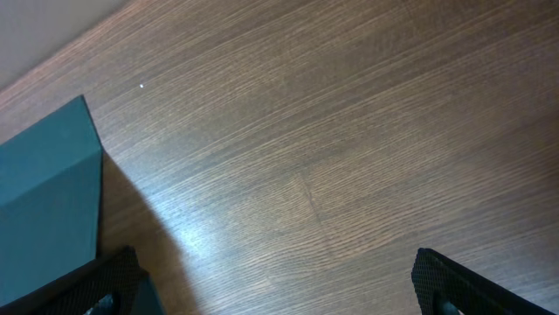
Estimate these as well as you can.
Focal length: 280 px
The 3D distance between the spot at (137,216) and the spot at (501,157) comes to 15.6 inches.
The distance from the camera to the spot at (27,208) minus the distance to the spot at (442,143) comes out to 3.5 inches.
From where the picture was taken, the spot at (98,229) is about 14.0 inches away.
Between the spot at (501,157) and the spot at (137,216), the object deeper in the scene is the spot at (137,216).
Taking depth into account, the spot at (70,213) and the spot at (98,229) are 1.6 inches apart.
The spot at (46,87) sits 14.9 inches from the camera.
The spot at (46,87) and the spot at (27,208) are 6.3 inches apart.
